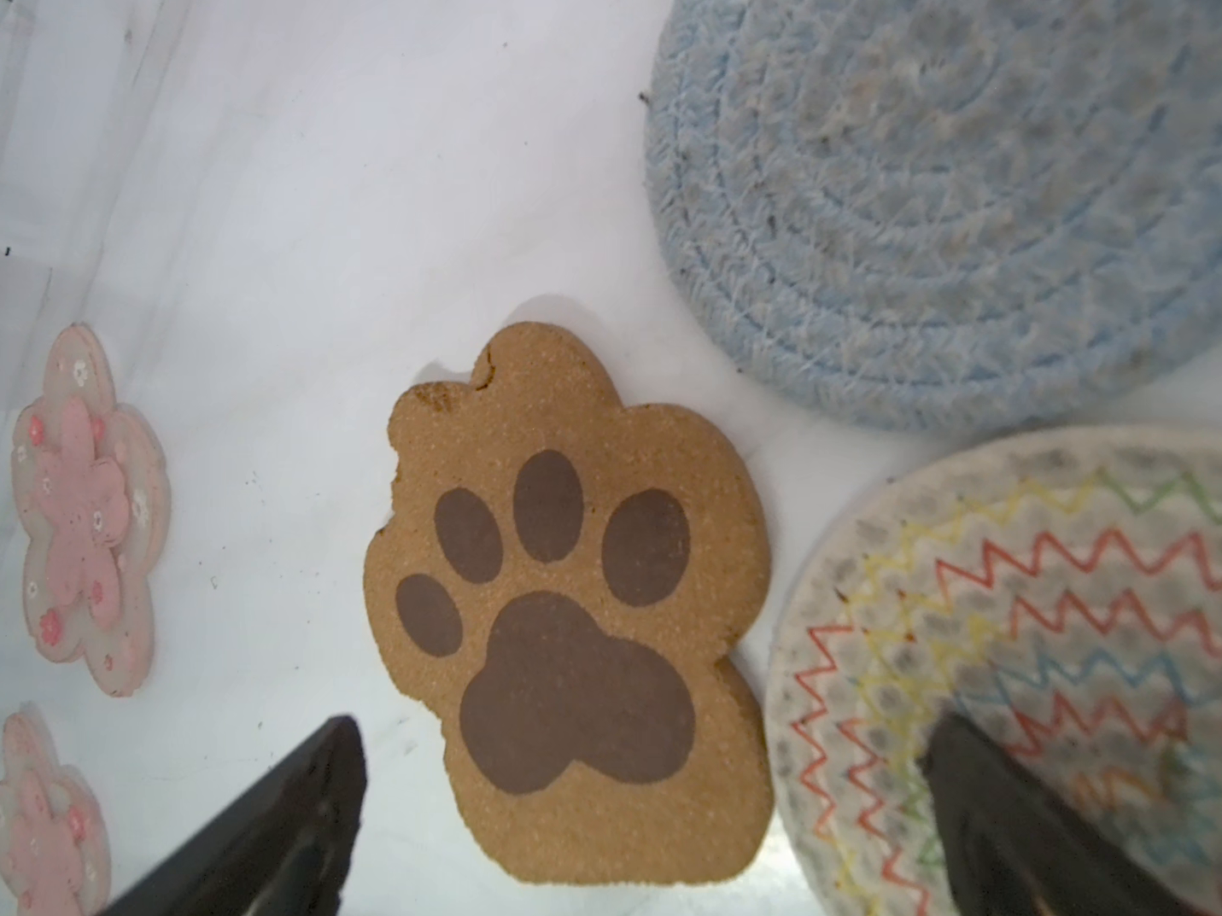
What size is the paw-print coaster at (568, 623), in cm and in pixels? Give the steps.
Real size ≈ 12.5 cm
Opposite edges: (564, 332), (570, 883)
Size in the image = √((570 - 564)² + (883 - 332)²) = 551 px
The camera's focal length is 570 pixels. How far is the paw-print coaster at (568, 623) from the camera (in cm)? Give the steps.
Depth = focal length × real size / size in the image = 570 × 12.5 / 551 = 12.9 cm
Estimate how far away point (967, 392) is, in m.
0.09
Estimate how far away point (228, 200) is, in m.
0.20
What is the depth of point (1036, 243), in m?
0.09
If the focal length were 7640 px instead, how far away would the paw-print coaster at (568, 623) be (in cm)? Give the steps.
Depth = focal length × real size / size in the image = 7640 × 12.5 / 551 = 173.3 cm
